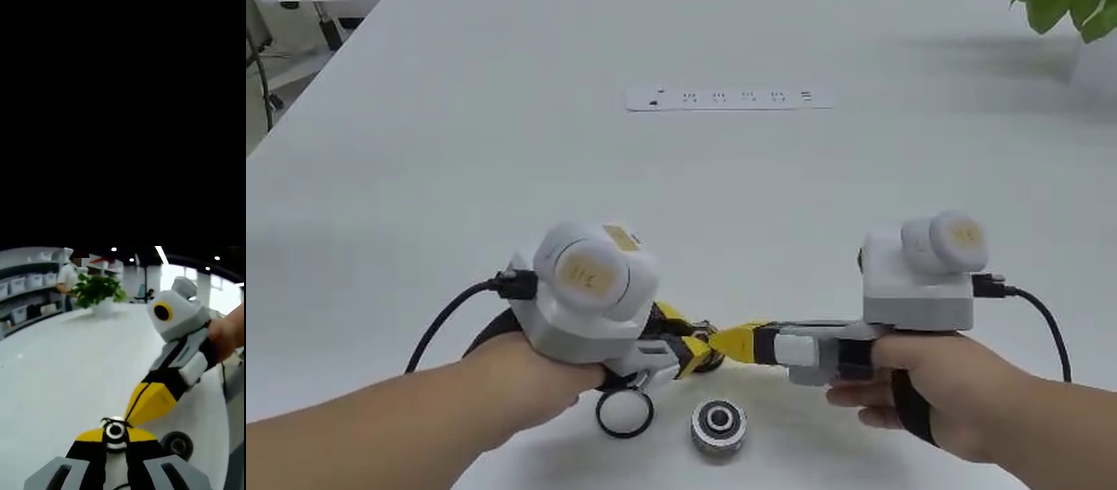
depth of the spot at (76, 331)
I'd estimate 0.464 meters.
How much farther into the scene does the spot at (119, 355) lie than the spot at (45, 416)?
0.146 meters farther.
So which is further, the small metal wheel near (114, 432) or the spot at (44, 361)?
The spot at (44, 361) is further.
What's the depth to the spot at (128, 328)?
Looks like 0.478 meters.
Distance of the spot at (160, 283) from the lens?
Approximately 3.727 meters.
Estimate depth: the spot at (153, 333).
It's roughly 0.430 meters from the lens.
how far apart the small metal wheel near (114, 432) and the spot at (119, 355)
~0.200 meters
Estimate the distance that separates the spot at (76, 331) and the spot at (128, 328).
I'd say 0.216 meters.
